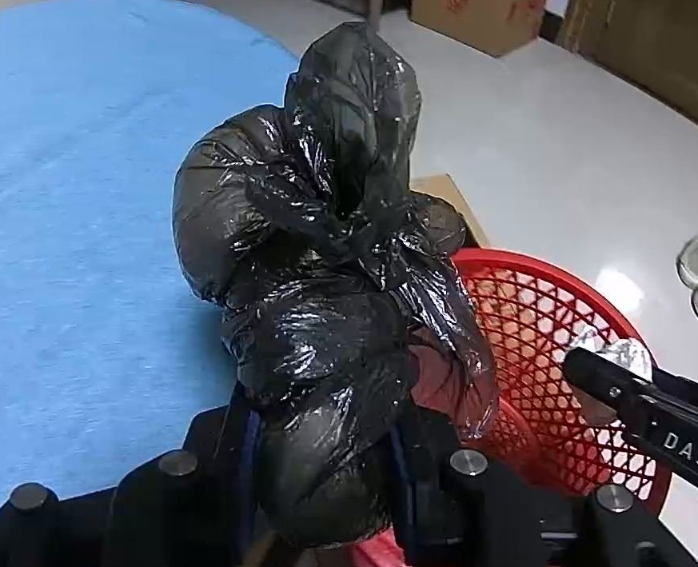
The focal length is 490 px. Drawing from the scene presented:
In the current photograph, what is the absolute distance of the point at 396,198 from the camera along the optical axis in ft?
0.368

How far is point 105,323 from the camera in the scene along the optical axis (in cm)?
22.8

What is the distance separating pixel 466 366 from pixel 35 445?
19.2 centimetres

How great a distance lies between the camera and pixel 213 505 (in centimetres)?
7.1

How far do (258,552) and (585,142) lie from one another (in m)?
1.620

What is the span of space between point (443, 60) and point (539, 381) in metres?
1.609

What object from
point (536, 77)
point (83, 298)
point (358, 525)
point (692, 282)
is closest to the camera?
point (358, 525)

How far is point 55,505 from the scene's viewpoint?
6.4 centimetres

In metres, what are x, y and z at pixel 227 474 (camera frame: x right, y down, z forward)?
(-0.020, 0.032, 0.077)

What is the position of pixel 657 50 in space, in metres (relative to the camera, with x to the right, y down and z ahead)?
(1.360, -0.960, 1.639)

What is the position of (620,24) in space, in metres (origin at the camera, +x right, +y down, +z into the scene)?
(1.215, -1.090, 1.685)

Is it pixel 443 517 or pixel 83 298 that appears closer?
pixel 443 517

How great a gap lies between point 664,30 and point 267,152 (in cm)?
223.6

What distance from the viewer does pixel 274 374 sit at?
3.66 inches

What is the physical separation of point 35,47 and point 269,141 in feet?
1.623

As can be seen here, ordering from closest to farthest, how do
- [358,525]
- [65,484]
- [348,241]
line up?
[358,525] < [348,241] < [65,484]

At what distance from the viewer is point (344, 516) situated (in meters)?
0.085

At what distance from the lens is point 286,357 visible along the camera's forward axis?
0.094 m

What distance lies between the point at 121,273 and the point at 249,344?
0.182 meters

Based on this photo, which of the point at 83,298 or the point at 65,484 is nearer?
the point at 65,484

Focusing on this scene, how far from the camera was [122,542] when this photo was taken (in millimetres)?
56

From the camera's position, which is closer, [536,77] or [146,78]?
[146,78]

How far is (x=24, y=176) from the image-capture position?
28.9 cm
